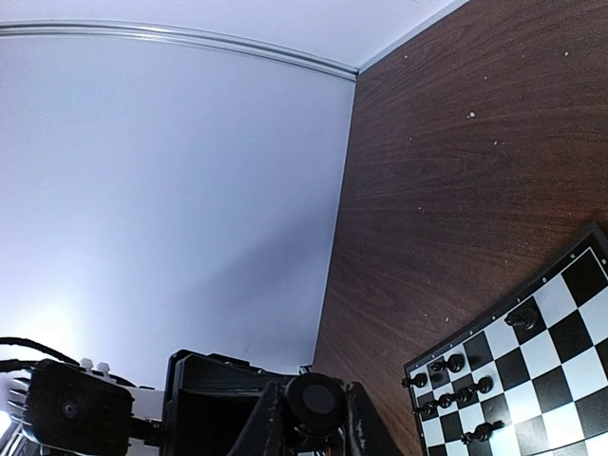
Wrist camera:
depth from camera for the surface at x=59, y=142
Approximately 52.6 centimetres.

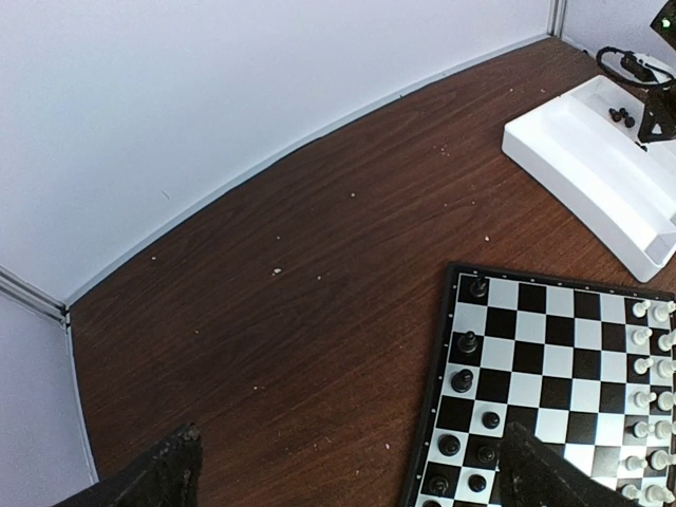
depth from camera for the surface at x=622, y=307
Approximately 30.0 centimetres.

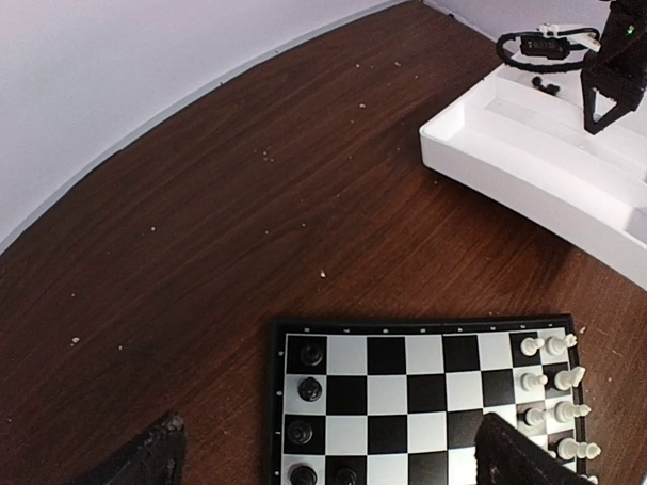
depth from camera for the surface at x=297, y=308
Approximately 30.6 centimetres.

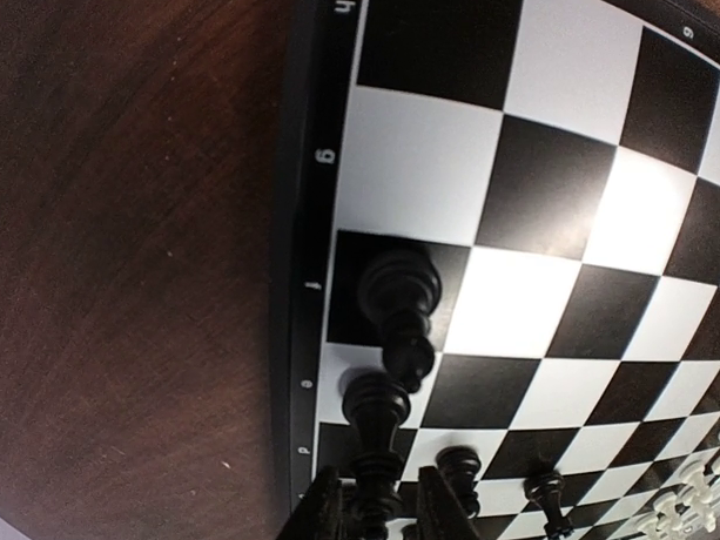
depth from camera for the surface at x=525, y=183
Approximately 8.3 centimetres.

